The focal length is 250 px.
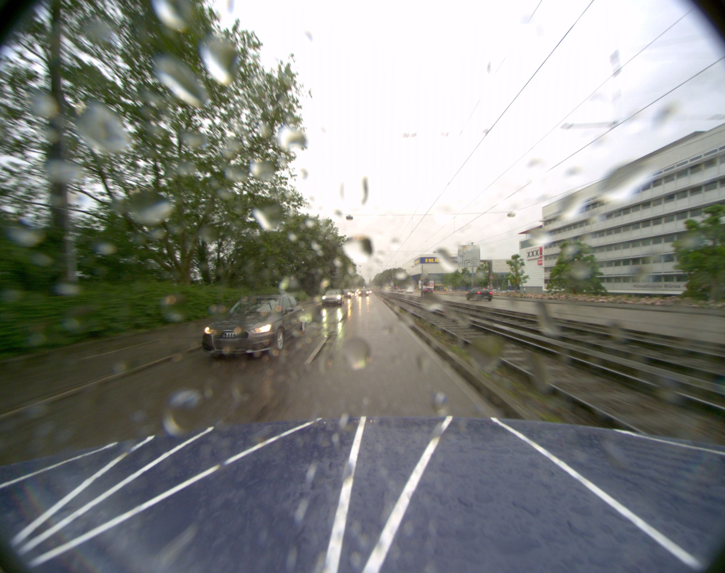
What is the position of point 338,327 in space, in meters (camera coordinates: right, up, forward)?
(-1.04, -1.58, 10.46)

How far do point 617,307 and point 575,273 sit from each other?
1017 cm

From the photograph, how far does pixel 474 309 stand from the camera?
17323 mm

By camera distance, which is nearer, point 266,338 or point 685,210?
point 266,338

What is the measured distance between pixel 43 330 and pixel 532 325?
628 inches

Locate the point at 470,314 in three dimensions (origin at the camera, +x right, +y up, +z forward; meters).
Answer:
(6.67, -1.55, 16.02)

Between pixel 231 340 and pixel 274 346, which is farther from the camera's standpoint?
pixel 274 346

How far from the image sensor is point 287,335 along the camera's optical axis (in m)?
6.81

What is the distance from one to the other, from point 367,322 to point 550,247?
271 feet

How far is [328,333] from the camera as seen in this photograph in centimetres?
928

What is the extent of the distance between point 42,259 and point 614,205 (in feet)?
259

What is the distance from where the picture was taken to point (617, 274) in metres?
51.6

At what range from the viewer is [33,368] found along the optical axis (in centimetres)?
544

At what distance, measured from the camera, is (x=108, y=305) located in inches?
320

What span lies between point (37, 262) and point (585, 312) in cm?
2356

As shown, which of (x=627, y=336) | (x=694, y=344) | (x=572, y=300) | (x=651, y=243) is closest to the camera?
(x=694, y=344)

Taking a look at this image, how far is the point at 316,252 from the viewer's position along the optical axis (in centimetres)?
3698

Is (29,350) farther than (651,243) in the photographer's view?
No

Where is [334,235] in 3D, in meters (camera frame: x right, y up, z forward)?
(-5.96, 11.05, 52.00)

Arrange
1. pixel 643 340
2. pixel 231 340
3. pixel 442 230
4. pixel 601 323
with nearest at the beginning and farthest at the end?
pixel 231 340
pixel 643 340
pixel 601 323
pixel 442 230

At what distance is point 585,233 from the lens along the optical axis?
199ft

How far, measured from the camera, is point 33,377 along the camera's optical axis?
483cm

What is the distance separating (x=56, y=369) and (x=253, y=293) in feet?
46.1
